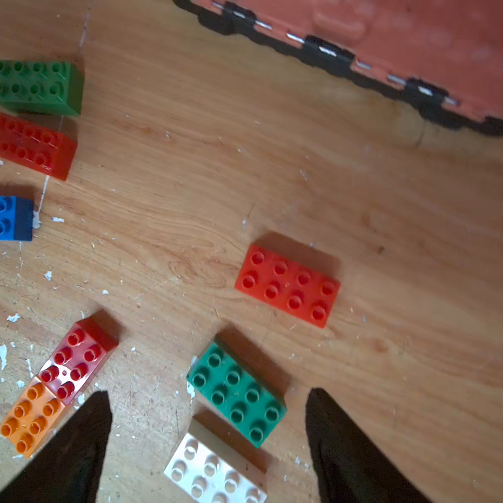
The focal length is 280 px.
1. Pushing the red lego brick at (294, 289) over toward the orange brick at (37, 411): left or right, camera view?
left
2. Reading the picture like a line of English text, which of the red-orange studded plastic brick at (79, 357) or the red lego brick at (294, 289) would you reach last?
the red lego brick
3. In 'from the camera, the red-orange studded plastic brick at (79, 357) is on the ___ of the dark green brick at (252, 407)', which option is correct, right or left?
left
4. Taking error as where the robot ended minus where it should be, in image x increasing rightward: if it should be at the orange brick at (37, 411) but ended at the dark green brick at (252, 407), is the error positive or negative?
positive
